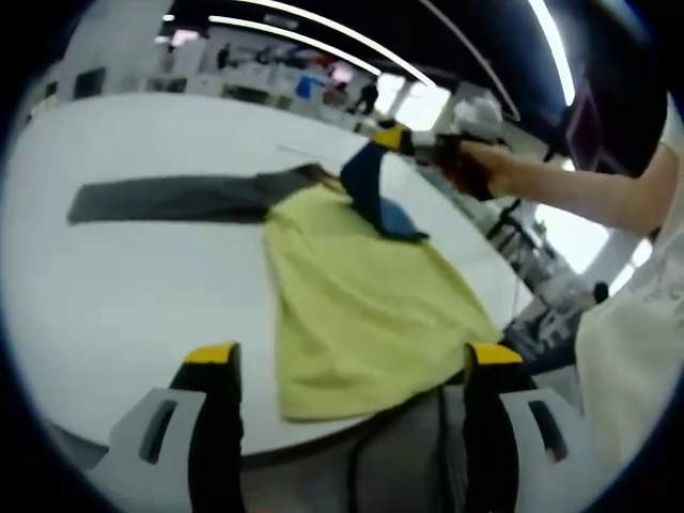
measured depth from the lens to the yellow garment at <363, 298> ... 25.2 cm
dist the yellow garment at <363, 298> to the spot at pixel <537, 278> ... 247.2 cm
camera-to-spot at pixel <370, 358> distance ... 19.7 cm
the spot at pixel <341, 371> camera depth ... 17.0 cm
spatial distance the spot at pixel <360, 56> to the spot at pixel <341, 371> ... 711.3 cm
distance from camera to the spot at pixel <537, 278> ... 177.5 cm
